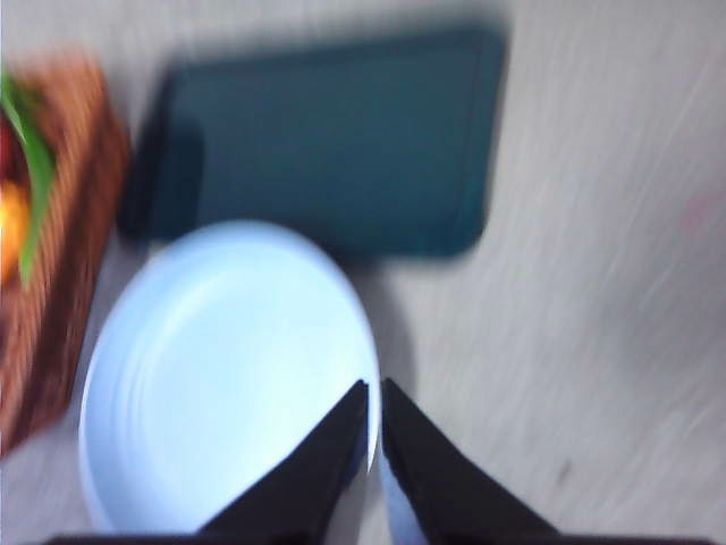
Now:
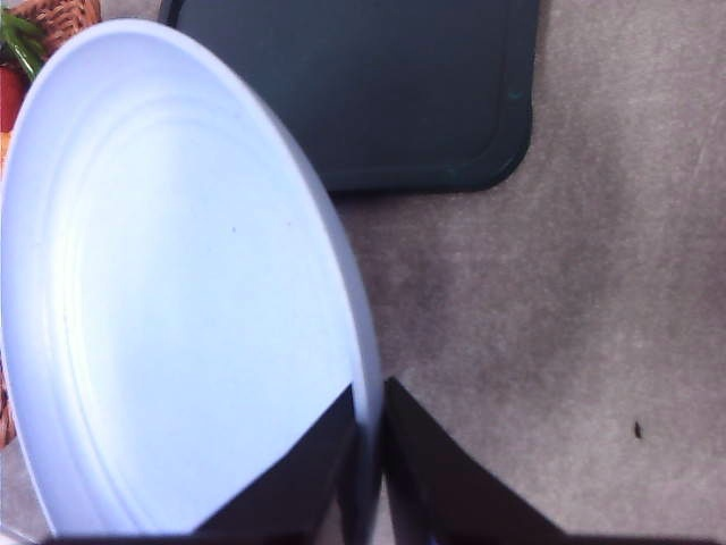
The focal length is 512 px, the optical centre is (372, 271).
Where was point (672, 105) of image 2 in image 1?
[598, 203]
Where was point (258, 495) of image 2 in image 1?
on the gripper
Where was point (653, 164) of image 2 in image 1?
[584, 249]
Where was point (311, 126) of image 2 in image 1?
[298, 195]
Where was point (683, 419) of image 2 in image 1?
[607, 459]
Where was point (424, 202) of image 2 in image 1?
[398, 268]
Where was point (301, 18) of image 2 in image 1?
[290, 99]
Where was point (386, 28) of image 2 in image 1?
[366, 117]
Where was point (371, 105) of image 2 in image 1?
[352, 181]
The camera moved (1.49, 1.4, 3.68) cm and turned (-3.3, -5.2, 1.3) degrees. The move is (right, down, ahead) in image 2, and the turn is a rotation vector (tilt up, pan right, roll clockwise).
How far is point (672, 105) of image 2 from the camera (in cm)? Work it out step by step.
Same point in image 1: (598, 203)
Lens distortion: small
With the camera's turn undone = (598, 203) rotated by (3.3, 5.2, -1.3) degrees = (657, 163)
Shift in y = 163 − 105 = 58 px
Pixels from centre = 163 − 271 = -108 px
Depth = (focal length × move down − pixels from centre × move ahead) ÷ shift = (512 × 1.4 − (-108) × 3.68) ÷ 58 = (716.8 − (-397.44)) ÷ 58 = 1114.24 ÷ 58 = 19.2 cm
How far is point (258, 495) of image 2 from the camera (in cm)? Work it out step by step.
Same point in image 1: it moves with the camera, so can't triangulate
Depth ≈ 7.3 cm
